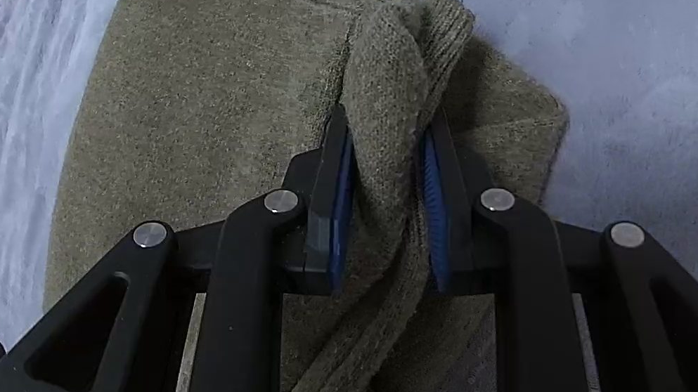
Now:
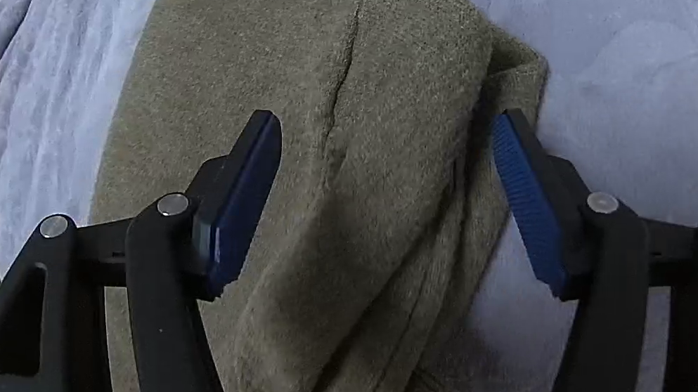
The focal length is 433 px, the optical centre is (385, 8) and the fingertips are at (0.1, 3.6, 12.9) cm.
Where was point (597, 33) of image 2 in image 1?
[628, 85]
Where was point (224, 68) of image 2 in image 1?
[198, 81]
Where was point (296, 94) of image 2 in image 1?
[281, 121]
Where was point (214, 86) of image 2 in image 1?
[187, 101]
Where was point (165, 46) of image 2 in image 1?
[130, 48]
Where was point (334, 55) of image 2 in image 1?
[322, 84]
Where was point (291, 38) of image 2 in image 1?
[277, 54]
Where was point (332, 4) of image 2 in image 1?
[324, 22]
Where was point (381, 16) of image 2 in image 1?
[380, 45]
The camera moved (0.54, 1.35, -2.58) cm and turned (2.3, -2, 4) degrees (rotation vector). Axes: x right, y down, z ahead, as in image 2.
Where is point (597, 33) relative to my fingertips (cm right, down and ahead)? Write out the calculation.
Match in image 1: (628, 85)
Lens distortion: too large to triangulate
Depth ≈ 13.7 cm
Right of the camera ≈ 7.3 cm
Down from the camera ≈ 0.9 cm
Offset = (right, down, depth) - fingertips = (7.3, 0.9, 13.7) - (0.1, 3.6, 12.9) = (7.2, -2.7, 0.8) cm
Would the fingertips close on that exact spot? no
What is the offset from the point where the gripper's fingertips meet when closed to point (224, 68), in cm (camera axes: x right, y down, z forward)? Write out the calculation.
Match in image 1: (198, 81)
Lens distortion: large, but it has little effect on this depth
Without the rotation = (198, 81) rotated by (-2.3, 2, -4) degrees = (220, 110)
Parallax in y = 110 - 68 = 42 px
Pixels from centre = 110 - 8 = 102 px
Depth = (focal length * move down - pixels from centre * move ahead) / parallax = (433 * 1.35 - 102 * (-2.58)) / 42 = (584.55 - (-263.16)) / 42 = 847.71 / 42 = 20.2 cm
Right of the camera ≈ -7.9 cm
Down from the camera ≈ 3.0 cm
Offset = (right, down, depth) - fingertips = (-7.9, 3.0, 20.2) - (0.1, 3.6, 12.9) = (-8.0, -0.6, 7.3) cm
Would the fingertips close on that exact spot? no
